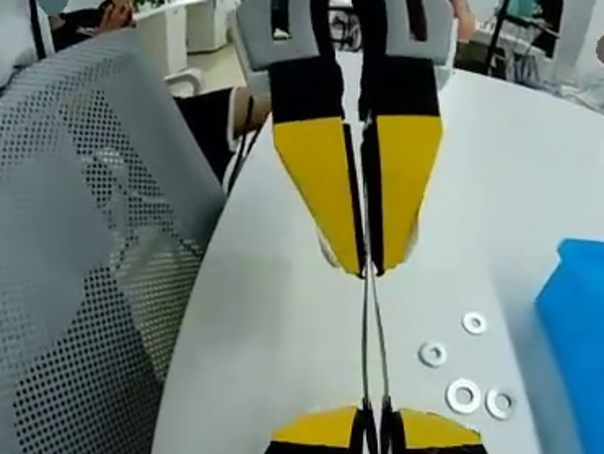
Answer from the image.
camera to the point at (x=388, y=350) distance pls
In centimeters, please. Number only.

17.3

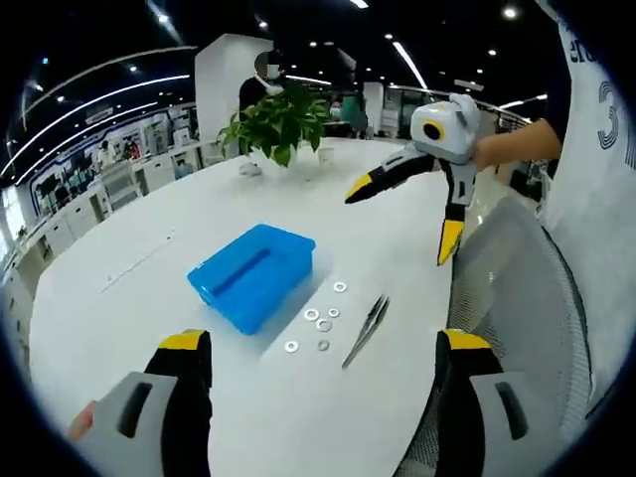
camera to the washers near (x=320, y=323) distance pls
In centimeters, please. Number only.

25.9

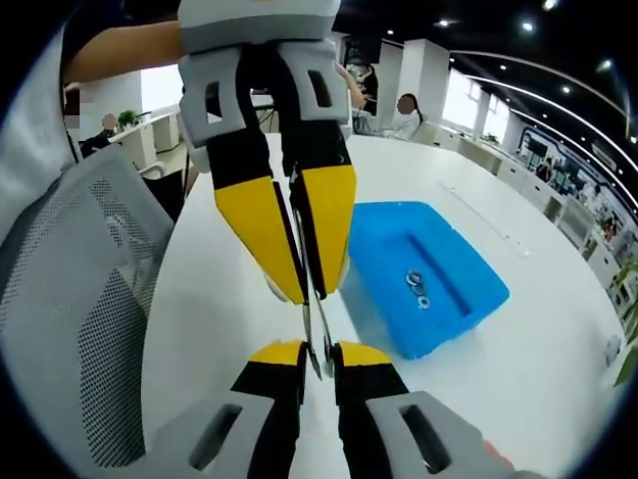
camera to the point at (x=397, y=389) distance pls
In centimeters, please. Number only.

5.9

